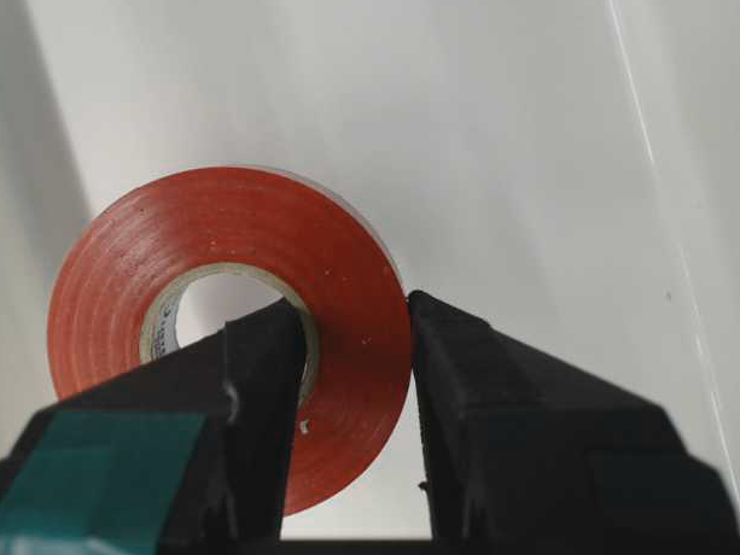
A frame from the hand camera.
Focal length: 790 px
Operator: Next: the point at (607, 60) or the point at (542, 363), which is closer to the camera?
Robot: the point at (542, 363)
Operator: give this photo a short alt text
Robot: a roll of red tape between two dark gripper fingers over a pale surface.
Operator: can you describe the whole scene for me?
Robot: a roll of shiny red tape sits on the left, with one black gripper finger over its hole and the other by its outer edge. the surface behind it is pale grey-white and mostly bare, with a thin bright line running down the right side. there's a teal patch on the gripper at the bottom left.
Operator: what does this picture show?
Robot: it shows a black gripper with its fingers on either side of one part of a red tape roll, against a plain whitish surface.
